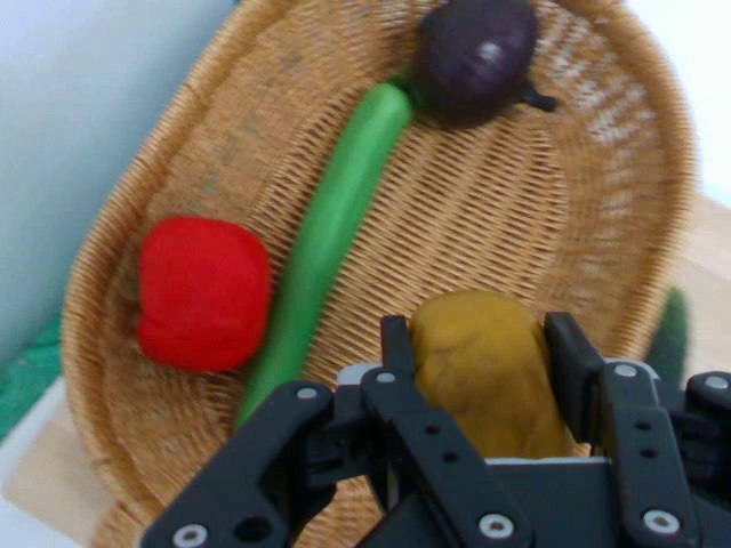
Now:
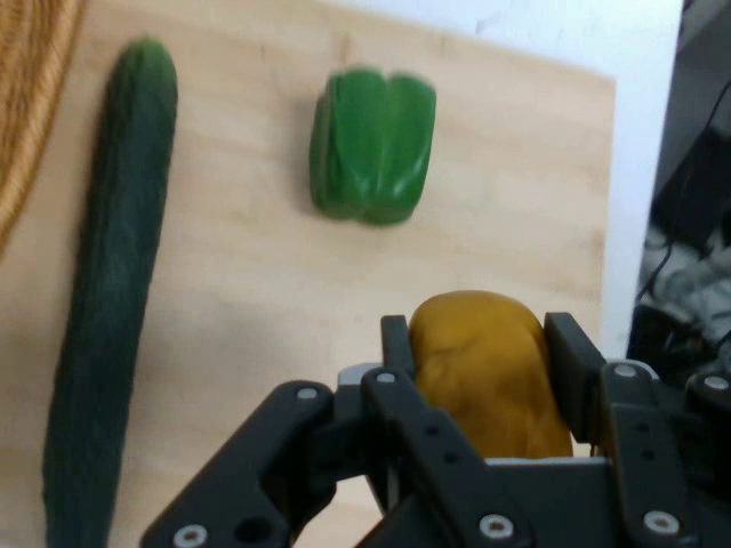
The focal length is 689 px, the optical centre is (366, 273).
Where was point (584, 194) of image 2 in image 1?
out of view
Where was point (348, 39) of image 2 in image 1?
out of view
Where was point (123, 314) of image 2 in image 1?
out of view
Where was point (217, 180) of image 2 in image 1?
hidden
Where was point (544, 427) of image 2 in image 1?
moved
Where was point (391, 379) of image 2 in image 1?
on the gripper
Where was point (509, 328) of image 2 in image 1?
moved
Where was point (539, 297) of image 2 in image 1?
out of view
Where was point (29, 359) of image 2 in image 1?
out of view
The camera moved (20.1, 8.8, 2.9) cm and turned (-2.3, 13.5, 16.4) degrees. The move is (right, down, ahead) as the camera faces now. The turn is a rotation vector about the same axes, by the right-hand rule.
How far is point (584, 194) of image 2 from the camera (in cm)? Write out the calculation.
In image 1: out of view, so can't triangulate
Depth ≈ 44.4 cm
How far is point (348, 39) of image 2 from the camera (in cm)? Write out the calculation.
In image 1: out of view, so can't triangulate
Depth ≈ 44.4 cm
